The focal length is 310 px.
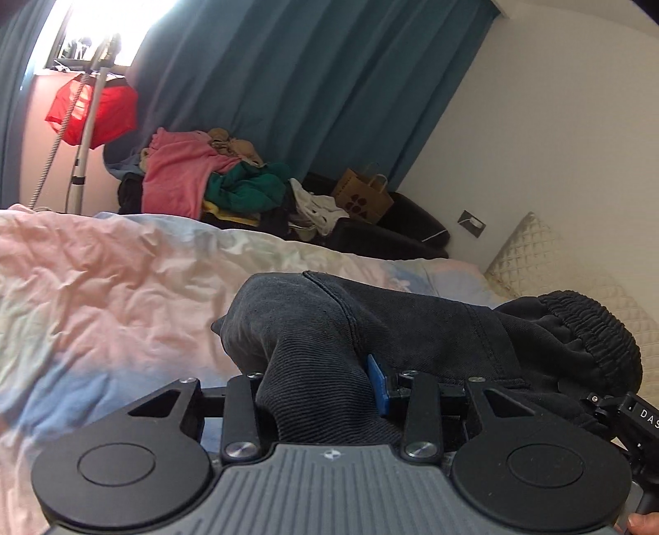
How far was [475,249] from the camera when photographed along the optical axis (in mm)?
1605

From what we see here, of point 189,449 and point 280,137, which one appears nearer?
point 189,449

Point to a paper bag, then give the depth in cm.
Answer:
(363,198), 174.5 cm

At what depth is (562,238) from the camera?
1.171 metres

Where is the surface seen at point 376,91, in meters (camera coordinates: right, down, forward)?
(0.269, -1.176, 1.581)

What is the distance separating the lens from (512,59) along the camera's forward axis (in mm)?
1319

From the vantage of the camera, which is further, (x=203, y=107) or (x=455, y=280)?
(x=203, y=107)

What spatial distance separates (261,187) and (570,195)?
146.1 centimetres

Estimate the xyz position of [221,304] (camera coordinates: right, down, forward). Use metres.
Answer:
(-0.197, 0.031, 0.529)

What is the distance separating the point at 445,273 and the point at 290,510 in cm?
109.6

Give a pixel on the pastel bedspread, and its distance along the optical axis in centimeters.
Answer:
(103, 288), 40.6 centimeters

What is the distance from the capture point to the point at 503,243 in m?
1.462

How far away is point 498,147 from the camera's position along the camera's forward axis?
1.488 metres

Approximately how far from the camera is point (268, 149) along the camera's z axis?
5.242 ft

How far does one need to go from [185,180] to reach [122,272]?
35.07 inches

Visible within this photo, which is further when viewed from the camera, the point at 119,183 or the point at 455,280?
the point at 119,183

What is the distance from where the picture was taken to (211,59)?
1.131 meters

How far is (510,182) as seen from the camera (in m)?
1.428

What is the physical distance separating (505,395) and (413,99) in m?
2.094
